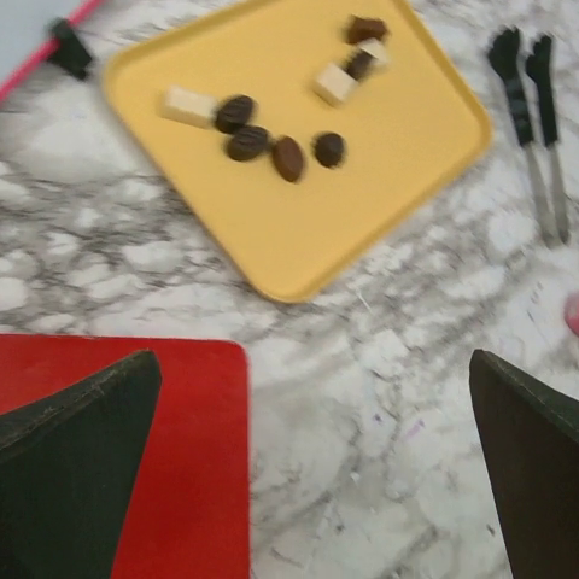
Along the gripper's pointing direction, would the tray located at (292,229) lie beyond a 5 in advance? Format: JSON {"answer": true}
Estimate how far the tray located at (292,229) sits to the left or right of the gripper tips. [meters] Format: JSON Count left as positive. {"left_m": 0.026}
